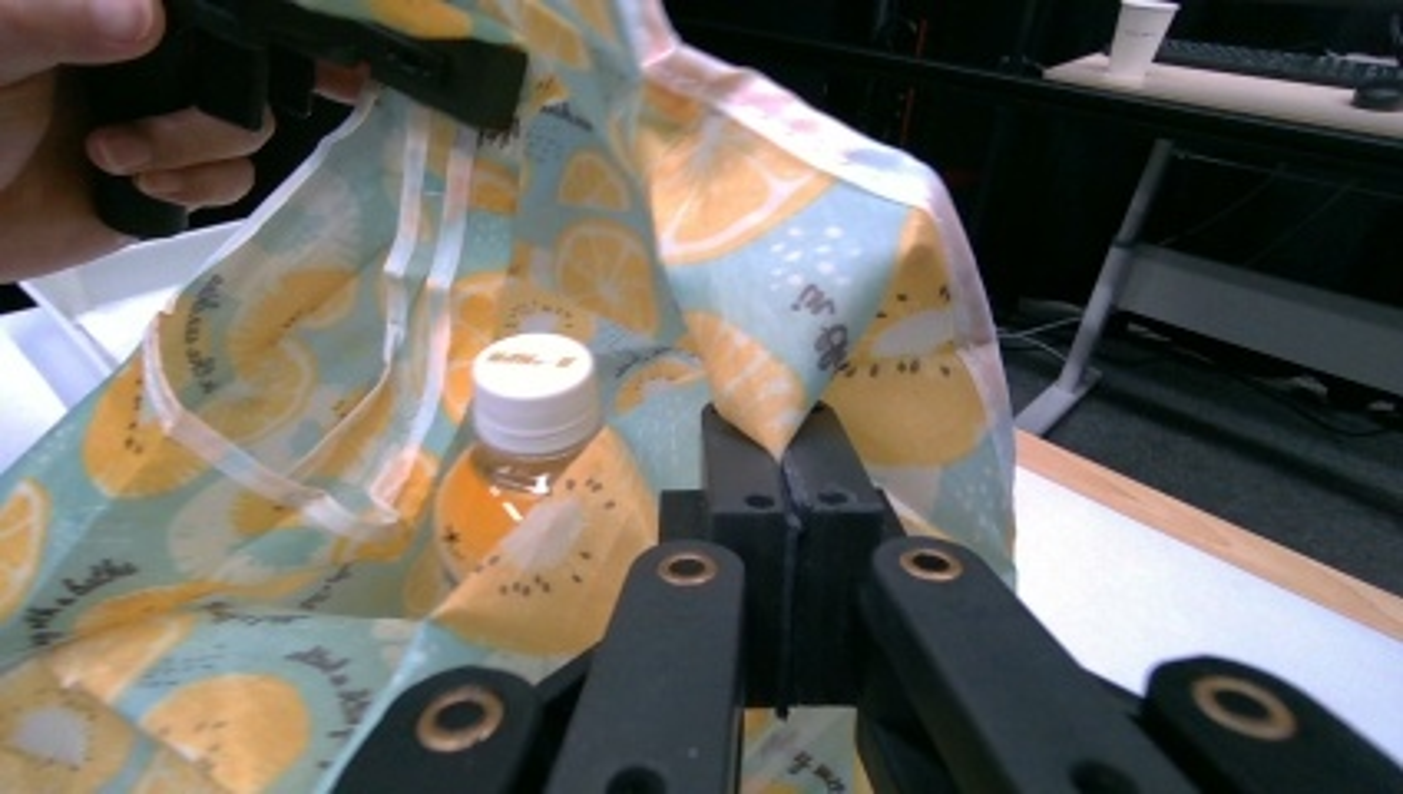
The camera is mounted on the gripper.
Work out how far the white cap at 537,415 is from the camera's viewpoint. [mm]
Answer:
165 millimetres
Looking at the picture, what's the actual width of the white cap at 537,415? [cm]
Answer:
2.8 centimetres
